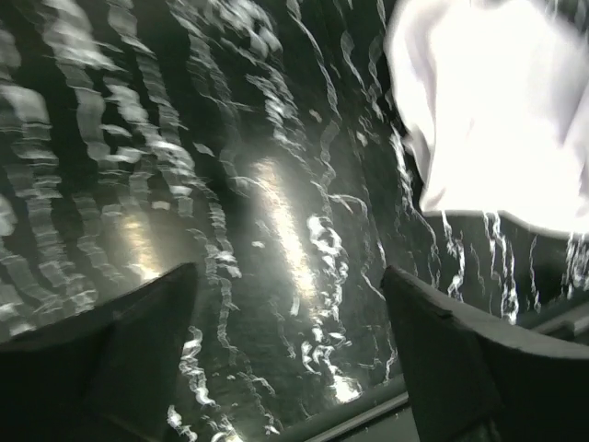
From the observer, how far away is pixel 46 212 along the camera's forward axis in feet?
0.92

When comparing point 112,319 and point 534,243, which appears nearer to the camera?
point 112,319

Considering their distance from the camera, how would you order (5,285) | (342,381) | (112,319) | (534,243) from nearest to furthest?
(112,319) → (5,285) → (342,381) → (534,243)

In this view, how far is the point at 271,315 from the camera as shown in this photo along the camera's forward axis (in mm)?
340

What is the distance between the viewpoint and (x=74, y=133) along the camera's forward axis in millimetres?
275

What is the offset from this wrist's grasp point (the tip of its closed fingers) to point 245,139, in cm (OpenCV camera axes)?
(-4.1, -9.2, 15.8)

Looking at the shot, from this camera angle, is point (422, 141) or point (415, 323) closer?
point (415, 323)

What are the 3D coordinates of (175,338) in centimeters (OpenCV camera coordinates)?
(-4.2, 3.9, 12.4)

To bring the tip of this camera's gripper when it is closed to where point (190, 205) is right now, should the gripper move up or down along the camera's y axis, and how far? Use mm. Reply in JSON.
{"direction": "up", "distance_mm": 35}

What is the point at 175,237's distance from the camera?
0.31 m

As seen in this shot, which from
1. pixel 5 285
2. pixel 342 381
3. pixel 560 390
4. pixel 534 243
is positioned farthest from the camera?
pixel 534 243

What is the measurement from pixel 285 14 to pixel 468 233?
0.914 ft

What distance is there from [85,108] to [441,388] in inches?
11.85

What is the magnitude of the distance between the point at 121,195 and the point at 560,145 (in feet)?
1.45

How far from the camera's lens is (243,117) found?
0.996ft

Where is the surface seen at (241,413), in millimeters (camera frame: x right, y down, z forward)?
(-53, 187, 351)

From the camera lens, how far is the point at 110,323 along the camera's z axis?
0.275 ft

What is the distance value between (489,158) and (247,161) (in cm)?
24.2

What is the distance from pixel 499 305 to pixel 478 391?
0.39m

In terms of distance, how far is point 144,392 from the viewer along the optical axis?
100 mm

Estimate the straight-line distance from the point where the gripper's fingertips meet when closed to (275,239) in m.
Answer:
0.18

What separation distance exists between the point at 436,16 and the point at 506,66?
0.12 m

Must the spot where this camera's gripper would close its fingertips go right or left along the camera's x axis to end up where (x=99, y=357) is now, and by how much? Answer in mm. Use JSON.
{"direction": "left", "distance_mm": 40}

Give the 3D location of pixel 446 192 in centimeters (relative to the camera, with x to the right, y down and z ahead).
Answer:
(13.9, -2.9, 32.9)

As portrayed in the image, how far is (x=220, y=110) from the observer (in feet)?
0.98

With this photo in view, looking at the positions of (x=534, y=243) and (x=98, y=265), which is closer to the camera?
(x=98, y=265)

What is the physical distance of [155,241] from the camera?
0.996 ft
